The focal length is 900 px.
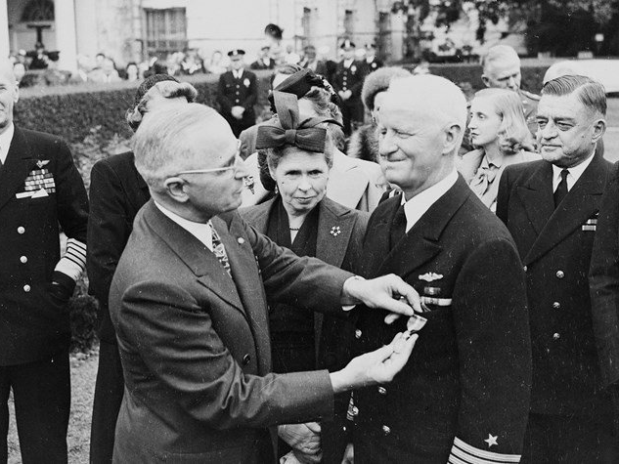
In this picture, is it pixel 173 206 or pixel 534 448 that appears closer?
pixel 173 206

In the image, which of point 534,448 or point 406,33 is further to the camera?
point 406,33

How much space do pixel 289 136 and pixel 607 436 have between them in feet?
5.84

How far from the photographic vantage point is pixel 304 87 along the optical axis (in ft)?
14.5

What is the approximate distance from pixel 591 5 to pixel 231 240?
35835 millimetres

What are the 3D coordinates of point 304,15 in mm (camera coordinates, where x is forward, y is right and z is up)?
(35907, -195, 8673)

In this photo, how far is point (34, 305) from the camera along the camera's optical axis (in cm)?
433

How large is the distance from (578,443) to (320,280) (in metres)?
1.39

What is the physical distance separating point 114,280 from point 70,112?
531 inches

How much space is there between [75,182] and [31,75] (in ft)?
66.3

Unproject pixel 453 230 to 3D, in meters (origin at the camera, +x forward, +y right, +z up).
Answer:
(2.68, 0.43, 0.01)

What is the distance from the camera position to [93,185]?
4198mm

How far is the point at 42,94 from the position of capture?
48.1 feet

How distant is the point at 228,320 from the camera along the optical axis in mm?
2641

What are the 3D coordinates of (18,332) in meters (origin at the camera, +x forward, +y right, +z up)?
(4.24, -1.37, -0.47)

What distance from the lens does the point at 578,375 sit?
3.64 m

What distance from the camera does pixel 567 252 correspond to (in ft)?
11.9

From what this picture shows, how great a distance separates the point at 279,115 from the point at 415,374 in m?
1.31

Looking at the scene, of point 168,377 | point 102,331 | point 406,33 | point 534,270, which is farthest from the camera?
point 406,33

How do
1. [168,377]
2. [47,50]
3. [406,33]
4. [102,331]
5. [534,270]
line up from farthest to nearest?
[406,33] > [47,50] > [102,331] > [534,270] > [168,377]

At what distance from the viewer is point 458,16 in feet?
129

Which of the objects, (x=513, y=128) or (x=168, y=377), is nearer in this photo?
(x=168, y=377)

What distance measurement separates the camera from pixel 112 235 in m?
4.12
